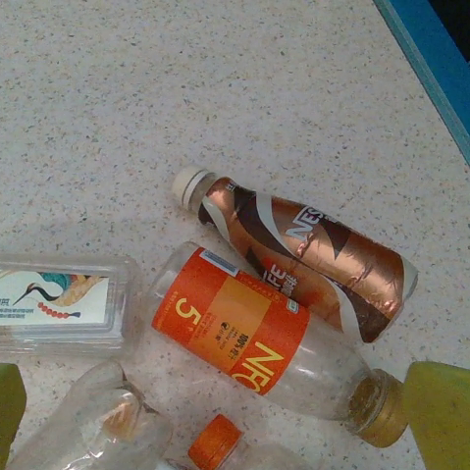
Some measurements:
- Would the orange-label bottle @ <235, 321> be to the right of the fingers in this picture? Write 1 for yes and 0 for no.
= 1
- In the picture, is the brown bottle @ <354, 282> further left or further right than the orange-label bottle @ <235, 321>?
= right
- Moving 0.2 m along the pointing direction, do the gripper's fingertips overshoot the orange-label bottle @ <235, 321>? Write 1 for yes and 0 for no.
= 1
